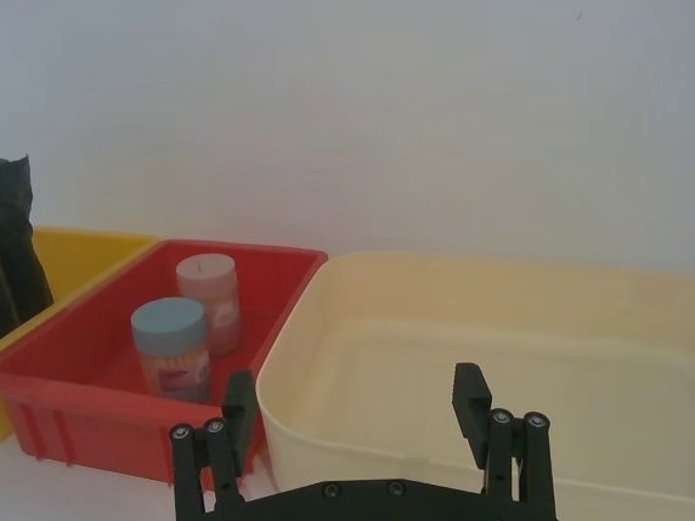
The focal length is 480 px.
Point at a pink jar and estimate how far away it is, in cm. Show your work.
Location: (205, 276)
Edges: (203, 254), (218, 354)
Size in the image = sqrt((218 - 203)**2 + (354 - 254)**2) = 101 px
Physical size ~ 8.6 cm
Distance = focal length * physical size / size in the image = 480 * 8.6 / 101 = 40.9 cm
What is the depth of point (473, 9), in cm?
38.4
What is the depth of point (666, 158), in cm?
39.8
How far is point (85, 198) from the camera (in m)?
0.61
